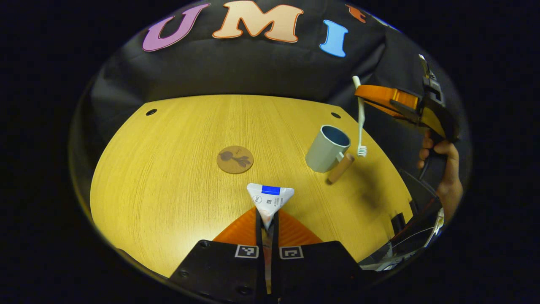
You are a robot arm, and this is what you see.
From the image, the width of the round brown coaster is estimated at 3 inches.
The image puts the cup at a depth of 9 inches.
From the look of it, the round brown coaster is 12 inches from the camera.
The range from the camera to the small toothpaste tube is 5 inches.
